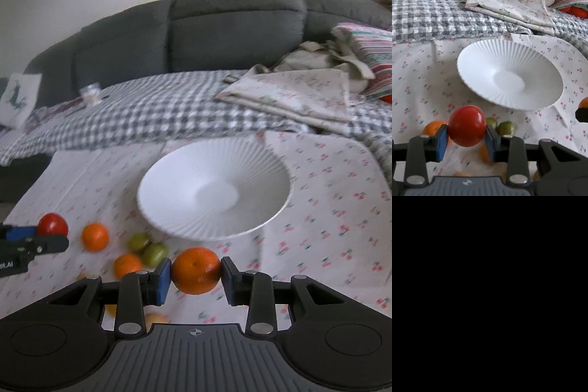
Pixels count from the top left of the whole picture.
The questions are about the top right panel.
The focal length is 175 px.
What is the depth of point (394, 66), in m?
0.36
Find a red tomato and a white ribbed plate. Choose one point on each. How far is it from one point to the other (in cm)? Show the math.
Red tomato: at (467, 126), depth ≈ 13.4 cm
White ribbed plate: at (481, 61), depth ≈ 36.2 cm
Offset across the image ≈ 8.9 cm
Depth offset = 36.2 - 13.4 = 22.8 cm
Distance = sqrt(offset across the image^2 + depth offset^2) = sqrt(8.9^2 + 22.8^2) = 24.5 cm
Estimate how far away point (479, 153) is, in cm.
23.6
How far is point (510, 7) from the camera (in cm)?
56.4
